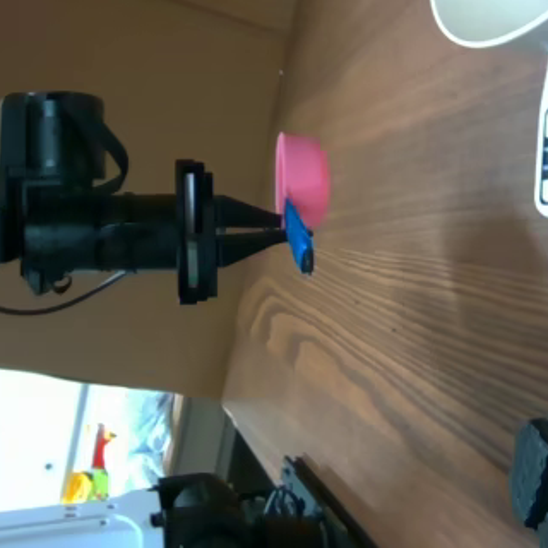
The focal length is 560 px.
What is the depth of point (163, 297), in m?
0.95
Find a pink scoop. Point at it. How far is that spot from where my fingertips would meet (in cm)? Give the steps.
Where the fingertips would meet: at (258, 442), depth ≈ 9.5 cm
Pink scoop: at (302, 185), depth ≈ 39.0 cm
Forward = object depth - fingertip depth = 39.0 - 9.5 = 29.5 cm
Right of the fingertips ≈ 3.0 cm
Down from the fingertips ≈ -7.2 cm
Distance = √(forward² + right² + down²) = √(29.5² + 3.0² + (-7.2)²) = 30.5 cm
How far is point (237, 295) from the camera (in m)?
0.98
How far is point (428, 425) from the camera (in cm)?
40.1
